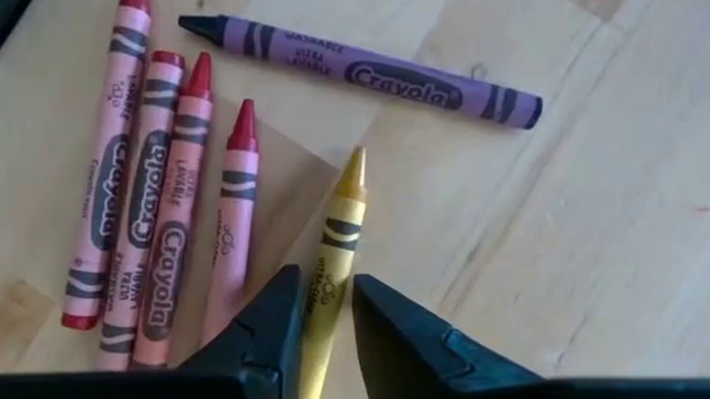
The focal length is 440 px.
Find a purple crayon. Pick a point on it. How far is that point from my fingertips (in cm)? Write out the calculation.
Where the fingertips would meet: pixel (337, 289), depth ≈ 10.9 cm
Purple crayon: pixel (480, 99), depth ≈ 10.9 cm
Ahead = object depth − fingertip depth = 10.9 − 10.9 = 0.0 cm
Right of the fingertips ≈ 3.6 cm
Down from the fingertips ≈ -4.7 cm
Straight-line distance = √(ahead² + right² + down²) = √(0.0² + 3.6² + (-4.7)²) = 5.9 cm
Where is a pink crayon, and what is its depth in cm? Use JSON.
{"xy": [242, 150], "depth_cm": 10.7}
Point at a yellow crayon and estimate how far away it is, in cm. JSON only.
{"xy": [345, 218], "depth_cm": 10.3}
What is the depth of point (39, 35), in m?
0.11
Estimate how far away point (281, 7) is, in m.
0.11
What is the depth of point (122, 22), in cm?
10.8
